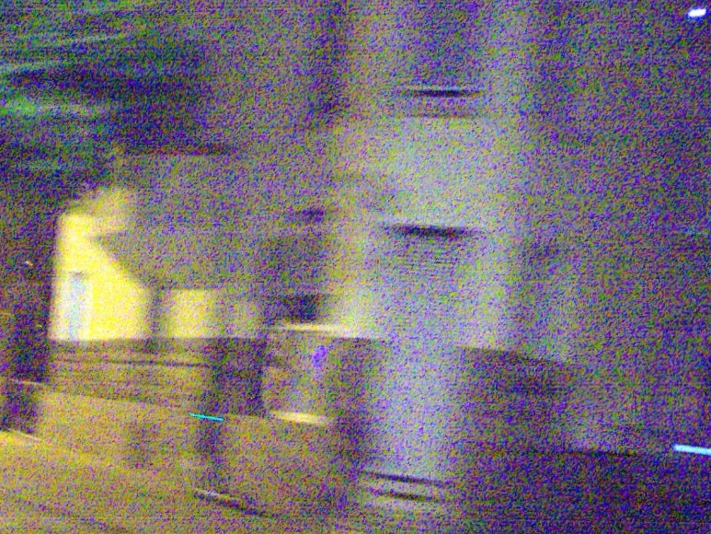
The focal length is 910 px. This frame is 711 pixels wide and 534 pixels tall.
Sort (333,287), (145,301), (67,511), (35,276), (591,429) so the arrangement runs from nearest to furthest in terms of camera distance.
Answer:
1. (67,511)
2. (333,287)
3. (591,429)
4. (145,301)
5. (35,276)

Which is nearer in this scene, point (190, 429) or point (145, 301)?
point (190, 429)

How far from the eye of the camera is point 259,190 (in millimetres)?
13351

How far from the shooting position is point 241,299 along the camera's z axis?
525 inches

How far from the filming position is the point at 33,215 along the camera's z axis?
21.6 feet

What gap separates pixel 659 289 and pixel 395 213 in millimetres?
4757

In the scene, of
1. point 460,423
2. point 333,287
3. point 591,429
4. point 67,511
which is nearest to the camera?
point 67,511

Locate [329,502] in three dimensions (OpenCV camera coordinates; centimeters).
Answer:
(-30, 276, 1109)

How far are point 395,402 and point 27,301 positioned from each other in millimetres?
13968

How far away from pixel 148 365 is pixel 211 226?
2757mm

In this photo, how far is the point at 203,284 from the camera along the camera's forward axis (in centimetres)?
1385

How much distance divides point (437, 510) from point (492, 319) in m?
2.30

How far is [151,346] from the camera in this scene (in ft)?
50.1

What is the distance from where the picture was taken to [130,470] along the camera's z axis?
1470 centimetres

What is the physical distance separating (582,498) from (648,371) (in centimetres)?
247

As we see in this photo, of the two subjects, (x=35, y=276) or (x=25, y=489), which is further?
(x=35, y=276)

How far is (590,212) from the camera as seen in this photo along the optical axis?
1292 cm

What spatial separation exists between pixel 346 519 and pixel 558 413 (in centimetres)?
314

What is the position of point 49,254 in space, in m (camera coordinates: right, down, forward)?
(-7.85, -0.39, 22.73)

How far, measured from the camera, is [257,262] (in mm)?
13259

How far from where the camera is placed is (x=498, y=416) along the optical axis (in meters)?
11.4

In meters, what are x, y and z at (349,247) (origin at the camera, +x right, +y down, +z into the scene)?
(-0.09, -0.23, 11.67)

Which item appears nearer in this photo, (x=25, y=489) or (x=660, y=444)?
(x=25, y=489)
